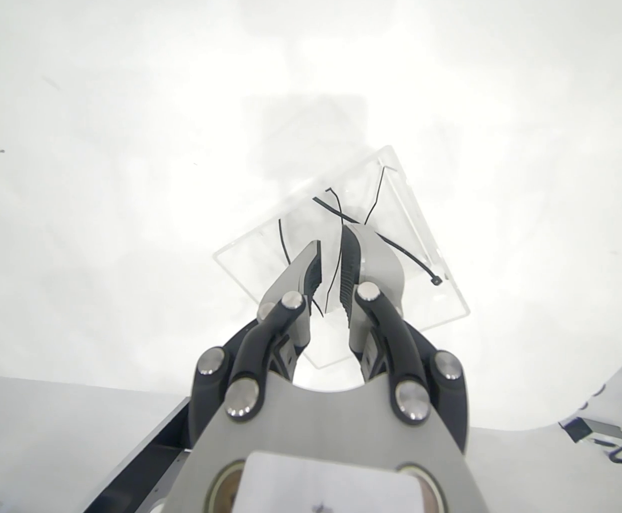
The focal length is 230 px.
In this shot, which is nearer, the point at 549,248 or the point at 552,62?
the point at 552,62

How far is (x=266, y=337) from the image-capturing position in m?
0.076

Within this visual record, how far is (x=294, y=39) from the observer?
0.097m

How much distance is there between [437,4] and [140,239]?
0.215 meters

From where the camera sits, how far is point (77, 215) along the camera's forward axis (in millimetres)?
163

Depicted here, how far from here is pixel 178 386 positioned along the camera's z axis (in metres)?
0.249

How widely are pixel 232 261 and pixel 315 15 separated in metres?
0.145

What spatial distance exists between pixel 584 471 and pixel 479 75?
2663 mm

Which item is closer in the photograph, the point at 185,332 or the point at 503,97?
the point at 503,97

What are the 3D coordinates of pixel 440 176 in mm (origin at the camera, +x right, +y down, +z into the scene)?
(74, -46, 118)

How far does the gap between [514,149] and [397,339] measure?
12.1cm

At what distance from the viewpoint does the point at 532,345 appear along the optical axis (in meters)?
0.170

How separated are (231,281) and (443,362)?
148mm

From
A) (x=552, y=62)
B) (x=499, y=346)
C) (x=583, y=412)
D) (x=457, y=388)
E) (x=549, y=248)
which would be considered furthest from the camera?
(x=583, y=412)

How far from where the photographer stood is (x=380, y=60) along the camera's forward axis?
0.315 ft

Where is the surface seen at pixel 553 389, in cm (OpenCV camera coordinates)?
(21.7, 11.8, 19.1)

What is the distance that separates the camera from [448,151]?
11.1 cm

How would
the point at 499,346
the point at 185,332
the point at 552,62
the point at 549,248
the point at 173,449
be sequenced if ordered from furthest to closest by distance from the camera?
the point at 173,449
the point at 185,332
the point at 499,346
the point at 549,248
the point at 552,62

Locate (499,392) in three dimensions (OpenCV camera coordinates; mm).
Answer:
(174, 124, 201)

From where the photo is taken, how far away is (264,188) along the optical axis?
13.6 centimetres

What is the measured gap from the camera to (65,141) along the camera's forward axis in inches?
5.42

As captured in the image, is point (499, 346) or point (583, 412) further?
point (583, 412)

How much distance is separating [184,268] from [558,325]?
285 mm
